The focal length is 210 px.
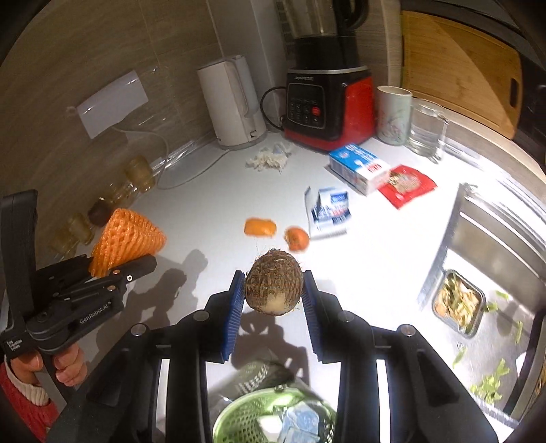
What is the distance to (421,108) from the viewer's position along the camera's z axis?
33.4cm

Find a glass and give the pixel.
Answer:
(426, 129)

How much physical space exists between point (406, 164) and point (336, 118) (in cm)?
18.1

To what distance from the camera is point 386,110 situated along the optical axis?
1.244ft

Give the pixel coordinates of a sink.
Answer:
(491, 258)

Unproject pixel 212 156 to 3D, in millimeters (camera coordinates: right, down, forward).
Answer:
(-169, -194, 557)

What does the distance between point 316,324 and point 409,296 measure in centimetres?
21.6

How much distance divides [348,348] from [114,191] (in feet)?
2.037

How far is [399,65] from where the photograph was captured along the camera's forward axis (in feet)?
1.276

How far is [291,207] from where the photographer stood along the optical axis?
1.180ft

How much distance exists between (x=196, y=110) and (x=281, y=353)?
664 mm

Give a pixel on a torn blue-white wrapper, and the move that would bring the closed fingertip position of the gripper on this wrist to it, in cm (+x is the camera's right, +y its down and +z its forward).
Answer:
(329, 211), offset (9.0, -5.7, 19.9)

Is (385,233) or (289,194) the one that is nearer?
(385,233)

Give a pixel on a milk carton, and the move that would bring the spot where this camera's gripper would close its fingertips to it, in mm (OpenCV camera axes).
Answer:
[358,167], offset (148, -135, 204)

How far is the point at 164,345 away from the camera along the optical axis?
2.50 inches

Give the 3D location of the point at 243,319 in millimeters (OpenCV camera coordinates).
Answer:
(-36, 119, 246)

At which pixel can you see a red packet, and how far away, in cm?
[405, 184], 32.9 cm

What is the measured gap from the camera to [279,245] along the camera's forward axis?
1.022 ft

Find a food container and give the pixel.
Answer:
[457, 303]

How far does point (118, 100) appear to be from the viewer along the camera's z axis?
0.354 meters

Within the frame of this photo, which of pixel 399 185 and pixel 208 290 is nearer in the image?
pixel 208 290

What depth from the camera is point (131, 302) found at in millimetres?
289

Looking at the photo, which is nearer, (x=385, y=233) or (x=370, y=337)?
(x=370, y=337)
